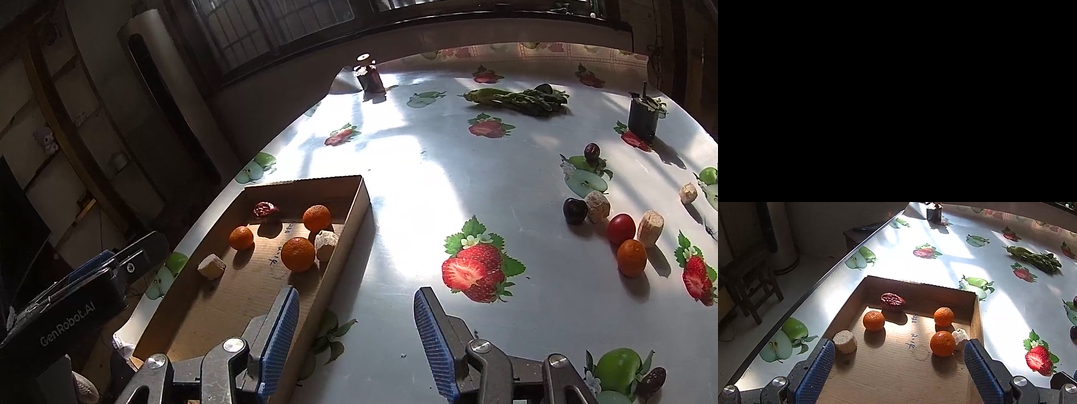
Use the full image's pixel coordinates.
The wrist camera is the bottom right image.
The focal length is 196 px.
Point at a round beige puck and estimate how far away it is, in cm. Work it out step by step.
Pixel: (845, 346)
Opposite edges: (840, 331), (850, 353)
Span in the image = √((850 − 840)² + (353 − 331)²) = 24 px
True span ≈ 3.4 cm
Depth = focal length × true span / span in the image = 196 × 3.4 / 24 = 27.8 cm
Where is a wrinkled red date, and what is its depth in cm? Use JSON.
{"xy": [892, 300], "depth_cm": 32.4}
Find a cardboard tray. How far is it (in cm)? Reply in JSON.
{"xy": [977, 324], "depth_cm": 27.7}
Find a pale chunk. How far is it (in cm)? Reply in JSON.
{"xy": [959, 339], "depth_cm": 26.2}
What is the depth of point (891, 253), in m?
0.500
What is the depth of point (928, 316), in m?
0.324
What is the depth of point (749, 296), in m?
1.362
